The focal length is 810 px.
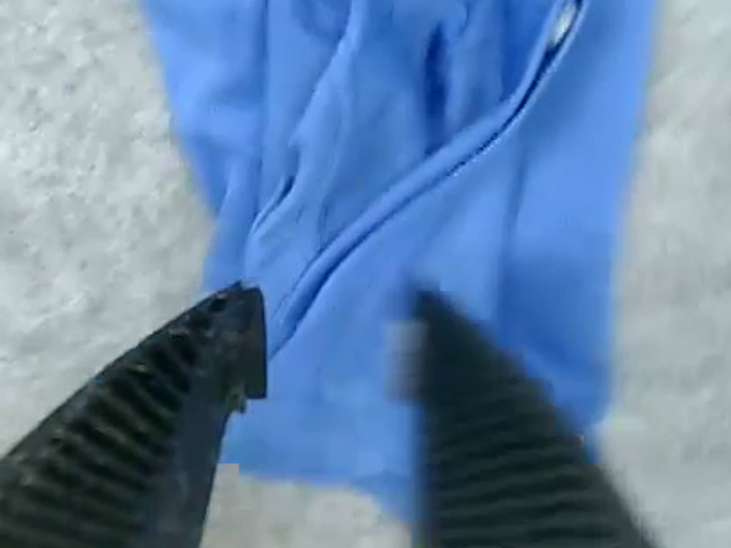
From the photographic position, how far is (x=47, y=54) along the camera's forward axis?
0.179m

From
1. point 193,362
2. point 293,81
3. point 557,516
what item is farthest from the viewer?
point 293,81

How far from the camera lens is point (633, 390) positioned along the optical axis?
0.781 feet

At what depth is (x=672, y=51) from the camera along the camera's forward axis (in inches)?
7.31

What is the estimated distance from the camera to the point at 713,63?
0.616 feet

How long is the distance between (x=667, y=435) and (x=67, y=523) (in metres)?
0.201

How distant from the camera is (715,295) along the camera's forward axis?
0.221 meters

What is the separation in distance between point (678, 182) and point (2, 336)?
0.182 meters

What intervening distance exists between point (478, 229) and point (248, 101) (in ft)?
0.204

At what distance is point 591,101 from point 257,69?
7.6 cm

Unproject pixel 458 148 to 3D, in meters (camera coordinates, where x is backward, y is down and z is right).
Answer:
(-0.185, -0.028, 0.021)

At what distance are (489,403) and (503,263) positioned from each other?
10.1cm

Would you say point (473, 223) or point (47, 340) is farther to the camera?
point (47, 340)

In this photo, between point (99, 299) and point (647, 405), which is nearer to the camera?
point (99, 299)

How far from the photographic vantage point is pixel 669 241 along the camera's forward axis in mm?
212

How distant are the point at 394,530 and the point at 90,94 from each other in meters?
0.166

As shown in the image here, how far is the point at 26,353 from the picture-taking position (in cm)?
22.7

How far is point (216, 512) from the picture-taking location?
0.866ft

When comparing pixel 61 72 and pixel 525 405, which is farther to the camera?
pixel 61 72

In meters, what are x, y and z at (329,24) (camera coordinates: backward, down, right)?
(-0.176, -0.055, -0.008)

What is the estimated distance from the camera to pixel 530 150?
0.631ft

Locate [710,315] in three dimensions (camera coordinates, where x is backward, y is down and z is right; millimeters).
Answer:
(-225, 10, 89)

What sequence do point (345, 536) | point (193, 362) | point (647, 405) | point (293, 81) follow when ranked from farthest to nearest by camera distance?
1. point (345, 536)
2. point (647, 405)
3. point (293, 81)
4. point (193, 362)
